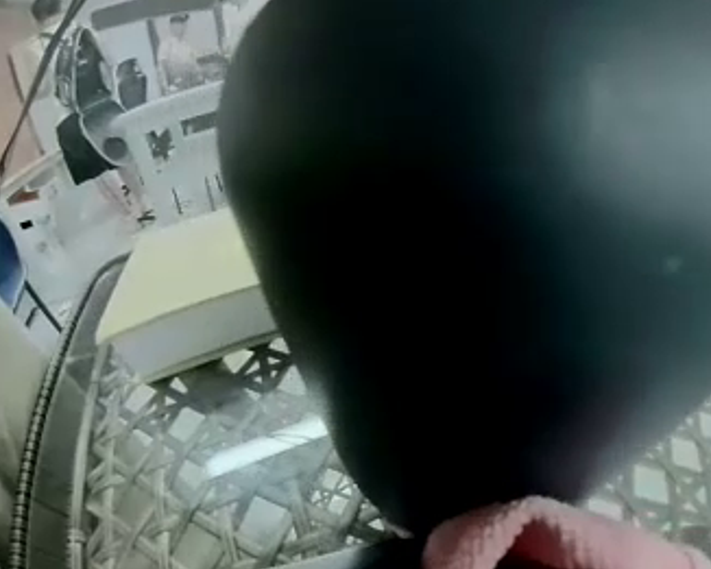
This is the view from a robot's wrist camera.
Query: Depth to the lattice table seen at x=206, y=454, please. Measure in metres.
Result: 0.180 metres
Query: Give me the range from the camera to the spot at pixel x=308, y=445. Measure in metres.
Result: 0.177 metres
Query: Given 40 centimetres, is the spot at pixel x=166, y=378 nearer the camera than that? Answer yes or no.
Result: yes
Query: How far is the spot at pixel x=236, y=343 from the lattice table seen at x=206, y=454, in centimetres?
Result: 7.6 centimetres
